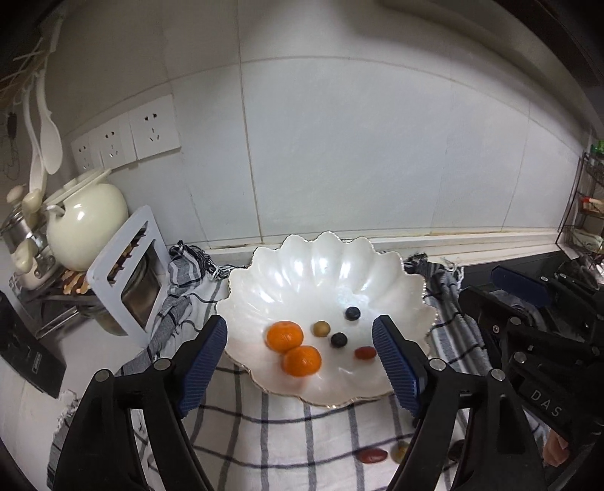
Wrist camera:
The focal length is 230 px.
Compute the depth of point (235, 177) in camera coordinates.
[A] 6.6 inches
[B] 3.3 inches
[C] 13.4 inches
C
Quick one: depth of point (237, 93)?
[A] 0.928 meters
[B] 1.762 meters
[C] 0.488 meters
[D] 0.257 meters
D
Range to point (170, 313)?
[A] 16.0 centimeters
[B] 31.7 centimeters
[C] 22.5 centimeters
B
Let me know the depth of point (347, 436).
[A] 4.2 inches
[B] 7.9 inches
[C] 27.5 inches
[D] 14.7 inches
B
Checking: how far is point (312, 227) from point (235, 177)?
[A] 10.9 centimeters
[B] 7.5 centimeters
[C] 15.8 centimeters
C
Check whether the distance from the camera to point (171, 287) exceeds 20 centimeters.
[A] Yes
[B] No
A
